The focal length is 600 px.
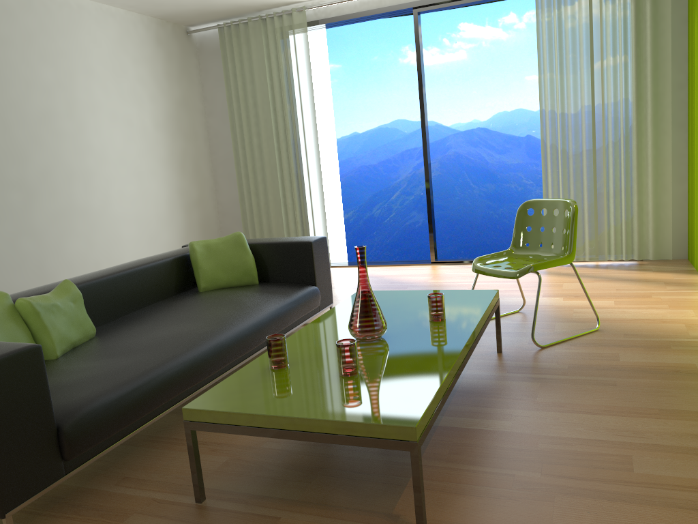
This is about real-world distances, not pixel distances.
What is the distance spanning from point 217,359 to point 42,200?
8.94 feet

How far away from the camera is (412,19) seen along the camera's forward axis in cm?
1148

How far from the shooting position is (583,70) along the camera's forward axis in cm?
505

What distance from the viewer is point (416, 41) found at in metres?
5.68

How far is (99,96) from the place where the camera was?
520 cm

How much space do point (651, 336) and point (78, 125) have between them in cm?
450

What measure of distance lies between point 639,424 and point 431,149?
995 cm

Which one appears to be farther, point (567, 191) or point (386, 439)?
point (567, 191)

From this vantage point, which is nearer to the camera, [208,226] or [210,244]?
[210,244]

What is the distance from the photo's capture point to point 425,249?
12.2 m

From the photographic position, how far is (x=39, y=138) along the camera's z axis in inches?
182

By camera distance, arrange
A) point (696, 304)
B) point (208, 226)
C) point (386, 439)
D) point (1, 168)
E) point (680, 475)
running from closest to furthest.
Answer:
1. point (386, 439)
2. point (680, 475)
3. point (696, 304)
4. point (1, 168)
5. point (208, 226)

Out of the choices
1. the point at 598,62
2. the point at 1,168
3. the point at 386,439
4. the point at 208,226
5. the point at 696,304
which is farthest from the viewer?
the point at 208,226

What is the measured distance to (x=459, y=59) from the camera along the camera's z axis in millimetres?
11433

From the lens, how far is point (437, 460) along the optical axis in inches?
86.7

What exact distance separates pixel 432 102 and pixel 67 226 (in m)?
8.34

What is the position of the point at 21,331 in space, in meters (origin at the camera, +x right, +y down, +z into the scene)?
(-1.38, 0.30, 2.55)

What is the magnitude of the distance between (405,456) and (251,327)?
1.14m

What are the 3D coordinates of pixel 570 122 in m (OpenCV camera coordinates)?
(1.90, -1.19, 5.17)

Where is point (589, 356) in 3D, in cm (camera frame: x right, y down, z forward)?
(124, 48, 310)

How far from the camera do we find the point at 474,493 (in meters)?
1.97

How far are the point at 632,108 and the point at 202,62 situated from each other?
169 inches

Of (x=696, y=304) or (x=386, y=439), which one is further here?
(x=696, y=304)
